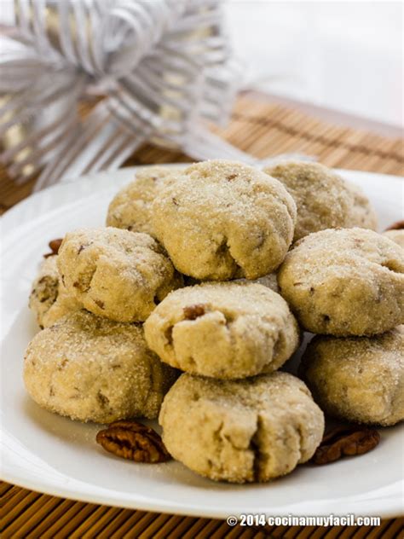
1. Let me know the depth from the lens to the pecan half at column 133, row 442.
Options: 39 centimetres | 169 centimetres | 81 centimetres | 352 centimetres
39 centimetres
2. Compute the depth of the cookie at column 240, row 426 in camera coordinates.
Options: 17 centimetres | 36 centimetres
36 centimetres
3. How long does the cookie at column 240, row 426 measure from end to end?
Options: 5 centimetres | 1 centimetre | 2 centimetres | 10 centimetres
5 centimetres
